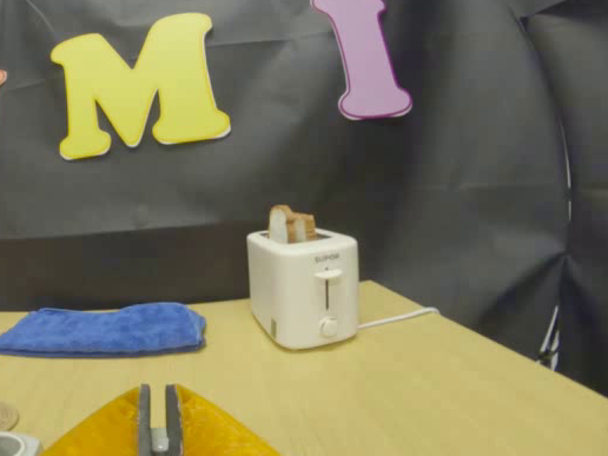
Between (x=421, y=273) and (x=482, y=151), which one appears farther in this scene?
(x=421, y=273)

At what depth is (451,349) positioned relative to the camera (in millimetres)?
468

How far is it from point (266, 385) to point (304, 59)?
624 millimetres

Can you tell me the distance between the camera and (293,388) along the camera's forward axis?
420mm

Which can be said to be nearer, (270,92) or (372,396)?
(372,396)

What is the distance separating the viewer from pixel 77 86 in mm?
633

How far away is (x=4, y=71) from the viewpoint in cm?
60.1

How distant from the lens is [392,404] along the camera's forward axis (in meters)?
0.36

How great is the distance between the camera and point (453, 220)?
2.356 feet

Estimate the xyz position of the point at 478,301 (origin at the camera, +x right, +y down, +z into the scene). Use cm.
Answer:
(38.7, 16.8, 73.4)

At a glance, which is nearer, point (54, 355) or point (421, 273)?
point (54, 355)

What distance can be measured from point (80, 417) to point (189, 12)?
0.83 m

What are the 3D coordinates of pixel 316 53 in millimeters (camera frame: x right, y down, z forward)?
(49, -370, 663)

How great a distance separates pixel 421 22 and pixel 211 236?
65.5 cm

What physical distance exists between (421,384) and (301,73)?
1.987 ft

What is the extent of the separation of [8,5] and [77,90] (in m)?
0.42

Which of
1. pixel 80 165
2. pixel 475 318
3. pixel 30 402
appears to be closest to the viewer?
pixel 30 402

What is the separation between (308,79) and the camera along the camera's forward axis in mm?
669

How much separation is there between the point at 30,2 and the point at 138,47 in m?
0.38

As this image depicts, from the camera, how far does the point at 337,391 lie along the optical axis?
40.5 cm

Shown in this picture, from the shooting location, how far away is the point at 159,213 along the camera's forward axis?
0.67m

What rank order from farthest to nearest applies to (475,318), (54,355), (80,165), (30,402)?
(475,318) > (80,165) > (54,355) > (30,402)

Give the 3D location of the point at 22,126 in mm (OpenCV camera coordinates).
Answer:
(-578, -254, 614)
